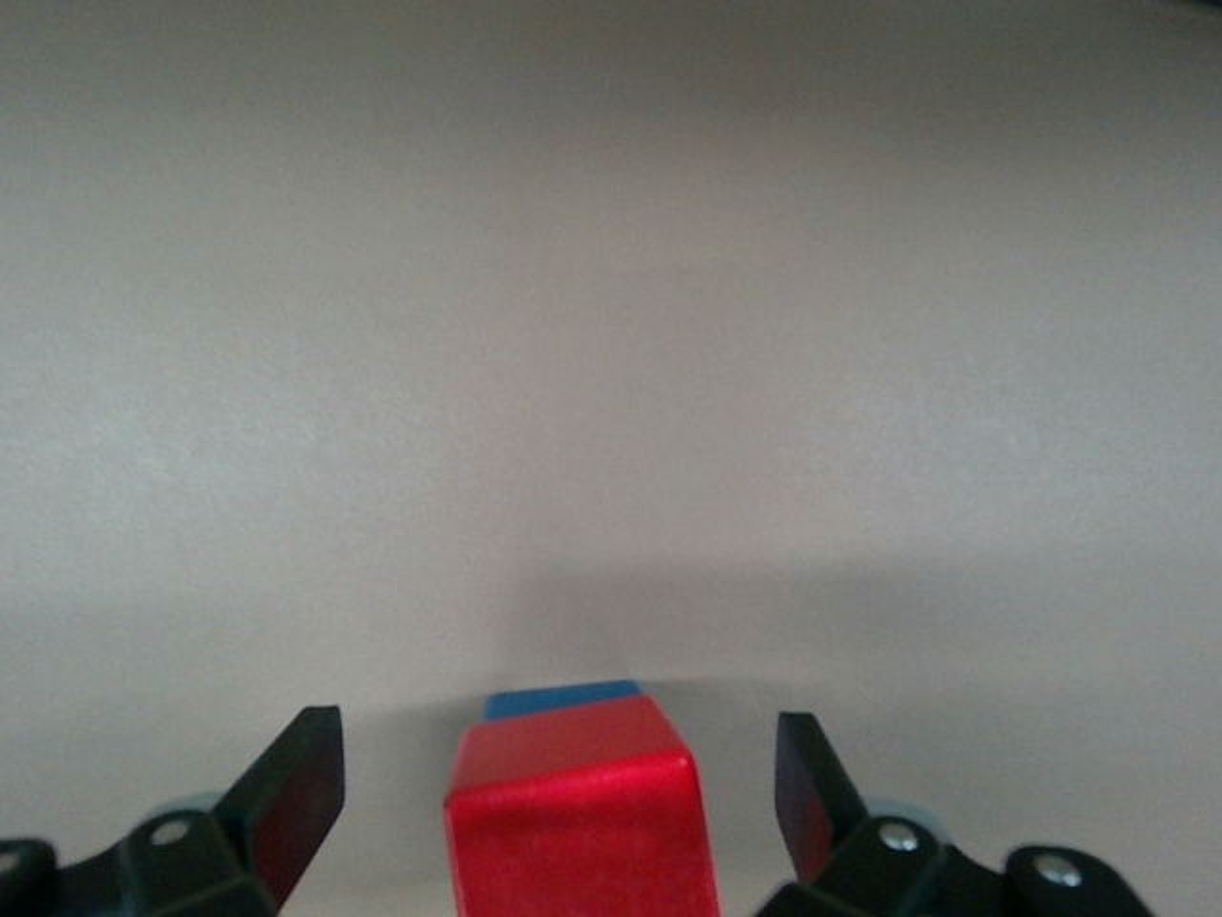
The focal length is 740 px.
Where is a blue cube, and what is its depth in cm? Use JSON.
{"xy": [562, 700], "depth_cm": 22.3}
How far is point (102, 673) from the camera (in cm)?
22.4
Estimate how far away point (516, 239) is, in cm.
24.6
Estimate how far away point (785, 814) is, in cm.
13.8
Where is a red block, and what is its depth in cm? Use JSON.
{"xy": [579, 824], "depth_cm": 14.4}
